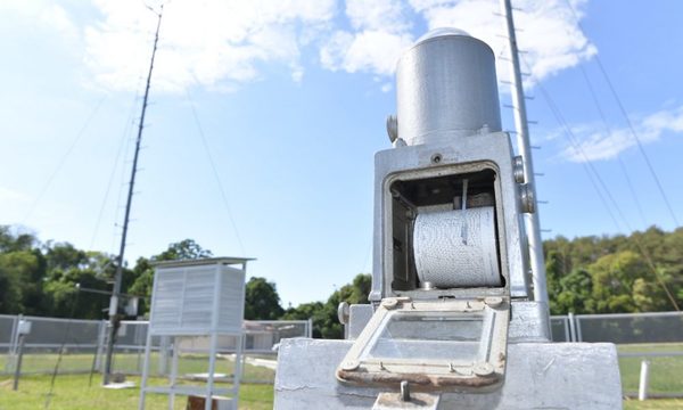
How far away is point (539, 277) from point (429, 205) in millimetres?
7058

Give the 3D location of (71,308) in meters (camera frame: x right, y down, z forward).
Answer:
(-22.63, 8.62, 36.12)

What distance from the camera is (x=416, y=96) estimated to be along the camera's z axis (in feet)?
9.26

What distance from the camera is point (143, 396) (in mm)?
7871

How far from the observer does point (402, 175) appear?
2562mm

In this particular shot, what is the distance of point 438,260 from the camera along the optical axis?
2.47m

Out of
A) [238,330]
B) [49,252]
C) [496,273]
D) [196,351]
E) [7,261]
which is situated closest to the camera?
[496,273]

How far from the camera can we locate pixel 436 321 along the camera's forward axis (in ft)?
6.21

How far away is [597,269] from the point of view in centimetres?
3912

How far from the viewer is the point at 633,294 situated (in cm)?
3241

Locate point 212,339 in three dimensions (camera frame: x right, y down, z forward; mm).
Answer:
(-2280, 2380, 7613)

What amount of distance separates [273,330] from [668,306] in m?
31.0

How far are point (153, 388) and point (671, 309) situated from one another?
36.3m

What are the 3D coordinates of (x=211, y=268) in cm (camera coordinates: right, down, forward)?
(-245, 119, 810)

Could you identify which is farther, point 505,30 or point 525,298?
point 505,30

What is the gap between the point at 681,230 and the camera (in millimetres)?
43250

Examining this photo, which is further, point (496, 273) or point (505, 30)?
point (505, 30)

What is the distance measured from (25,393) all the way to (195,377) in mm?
4041

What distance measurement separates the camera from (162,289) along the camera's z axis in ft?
28.3

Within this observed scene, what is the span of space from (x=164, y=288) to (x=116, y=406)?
293cm

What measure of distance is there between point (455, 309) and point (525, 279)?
1.58ft

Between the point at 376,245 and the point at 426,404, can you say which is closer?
the point at 426,404

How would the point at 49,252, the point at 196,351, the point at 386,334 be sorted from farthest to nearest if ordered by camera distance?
1. the point at 49,252
2. the point at 196,351
3. the point at 386,334
